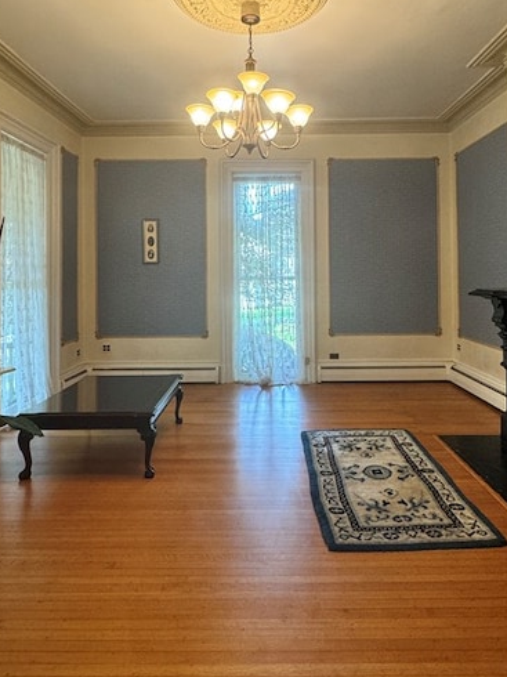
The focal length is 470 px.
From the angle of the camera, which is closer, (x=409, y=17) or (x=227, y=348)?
(x=409, y=17)

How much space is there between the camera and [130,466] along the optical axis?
134 inches

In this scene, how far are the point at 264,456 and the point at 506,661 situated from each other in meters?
1.91

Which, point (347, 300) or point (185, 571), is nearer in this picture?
point (185, 571)

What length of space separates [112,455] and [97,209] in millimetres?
3204

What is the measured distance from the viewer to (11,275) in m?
4.19

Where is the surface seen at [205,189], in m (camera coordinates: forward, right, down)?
(5.44, -0.58, -1.82)

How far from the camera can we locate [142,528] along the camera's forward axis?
259cm

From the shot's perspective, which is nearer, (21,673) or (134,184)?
(21,673)

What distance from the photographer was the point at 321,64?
366cm

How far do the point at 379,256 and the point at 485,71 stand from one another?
7.36 ft

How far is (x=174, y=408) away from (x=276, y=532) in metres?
2.35

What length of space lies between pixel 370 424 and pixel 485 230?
2.26 meters

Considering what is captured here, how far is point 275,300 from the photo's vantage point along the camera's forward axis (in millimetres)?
5624

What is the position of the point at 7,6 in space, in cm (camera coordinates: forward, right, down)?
(284, -162, -220)

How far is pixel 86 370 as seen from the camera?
5749mm

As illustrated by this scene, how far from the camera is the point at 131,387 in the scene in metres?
3.92

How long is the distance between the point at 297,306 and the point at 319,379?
0.90 metres

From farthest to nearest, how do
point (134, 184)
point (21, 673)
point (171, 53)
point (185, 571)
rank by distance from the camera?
point (134, 184) → point (171, 53) → point (185, 571) → point (21, 673)

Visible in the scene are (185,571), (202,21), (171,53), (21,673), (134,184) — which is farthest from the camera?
(134,184)

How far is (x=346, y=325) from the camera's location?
560 centimetres

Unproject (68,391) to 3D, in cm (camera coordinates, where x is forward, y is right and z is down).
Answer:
(385, -145, 37)

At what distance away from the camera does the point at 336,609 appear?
6.51 ft
